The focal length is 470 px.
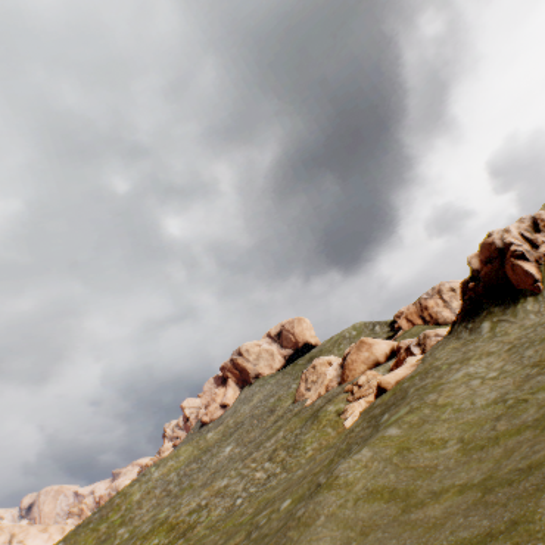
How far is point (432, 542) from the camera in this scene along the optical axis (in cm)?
939

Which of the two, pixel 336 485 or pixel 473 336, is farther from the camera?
pixel 473 336

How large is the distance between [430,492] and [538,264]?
2250 cm

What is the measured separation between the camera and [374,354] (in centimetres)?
6704

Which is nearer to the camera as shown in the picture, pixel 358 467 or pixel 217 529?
pixel 358 467

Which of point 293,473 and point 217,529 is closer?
point 217,529

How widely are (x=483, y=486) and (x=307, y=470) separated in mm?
28238

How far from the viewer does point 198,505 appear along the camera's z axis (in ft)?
162

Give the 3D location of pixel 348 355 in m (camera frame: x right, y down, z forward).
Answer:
(11.45, 12.66, 69.41)

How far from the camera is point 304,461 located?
4459 cm

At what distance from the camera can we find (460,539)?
863 centimetres

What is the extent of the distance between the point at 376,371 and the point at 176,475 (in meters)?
39.1

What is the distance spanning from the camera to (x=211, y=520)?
42.9m

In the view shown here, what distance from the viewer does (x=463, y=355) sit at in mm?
26868

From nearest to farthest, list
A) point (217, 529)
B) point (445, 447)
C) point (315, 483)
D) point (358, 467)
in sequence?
point (445, 447)
point (358, 467)
point (315, 483)
point (217, 529)

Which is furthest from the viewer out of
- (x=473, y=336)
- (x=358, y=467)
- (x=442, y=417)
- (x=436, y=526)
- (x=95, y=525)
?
(x=95, y=525)

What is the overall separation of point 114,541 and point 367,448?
6194cm

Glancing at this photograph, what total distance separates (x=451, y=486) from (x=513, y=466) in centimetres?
206

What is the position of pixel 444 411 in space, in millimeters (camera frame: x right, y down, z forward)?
(7161, 5849, 19114)

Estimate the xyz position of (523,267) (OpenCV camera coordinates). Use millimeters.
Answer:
(16004, -215, 29329)

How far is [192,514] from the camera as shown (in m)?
47.6

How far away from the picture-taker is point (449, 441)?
630 inches

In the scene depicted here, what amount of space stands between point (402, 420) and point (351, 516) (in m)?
7.22
